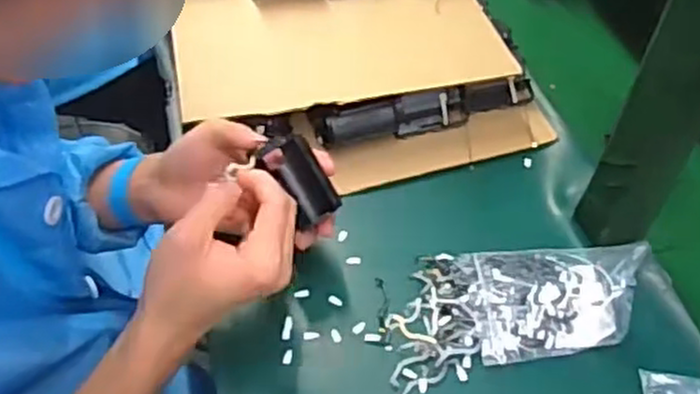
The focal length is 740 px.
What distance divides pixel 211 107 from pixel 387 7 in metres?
0.223

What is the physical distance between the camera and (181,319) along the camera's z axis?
48.3 centimetres

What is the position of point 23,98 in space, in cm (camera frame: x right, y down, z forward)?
(-24.6, -7.6, 57.0)

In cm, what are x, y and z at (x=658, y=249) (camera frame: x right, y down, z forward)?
(27.5, 4.6, 65.2)

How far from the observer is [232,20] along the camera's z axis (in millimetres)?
694

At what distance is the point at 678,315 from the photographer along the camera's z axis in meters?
0.563

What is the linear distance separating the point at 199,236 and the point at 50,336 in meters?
0.142

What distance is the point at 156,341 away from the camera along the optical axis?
48.4 centimetres

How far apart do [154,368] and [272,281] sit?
0.315ft

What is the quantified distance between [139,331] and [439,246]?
0.251 m

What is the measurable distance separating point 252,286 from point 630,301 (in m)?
0.293

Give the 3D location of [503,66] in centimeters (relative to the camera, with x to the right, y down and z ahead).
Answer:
(14.0, -11.9, 66.0)

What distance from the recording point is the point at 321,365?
0.551m

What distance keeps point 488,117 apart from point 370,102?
0.122m

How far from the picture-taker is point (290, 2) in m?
0.725

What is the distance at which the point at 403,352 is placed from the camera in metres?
0.554

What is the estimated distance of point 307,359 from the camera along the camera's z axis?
553mm

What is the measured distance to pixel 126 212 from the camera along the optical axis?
0.630m
